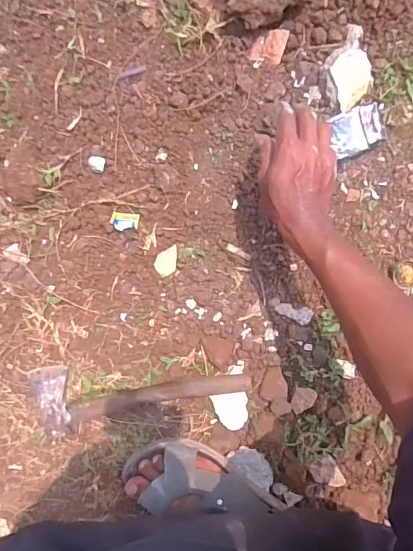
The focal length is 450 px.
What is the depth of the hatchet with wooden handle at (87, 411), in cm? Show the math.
Opposite edges: (29, 386), (251, 386)
Real span ≈ 29.8 cm
Span in the image = 251 − 29 = 222 px
Depth = focal length × real span / span in the image = 450 × 29.8 / 222 = 60.4 cm
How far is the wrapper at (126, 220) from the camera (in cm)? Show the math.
Opposite edges: (109, 221), (139, 221)
Real span ≈ 4.0 cm
Span in the image = 139 − 109 = 30 px
Depth = focal length × real span / span in the image = 450 × 4.0 / 30 = 60.0 cm
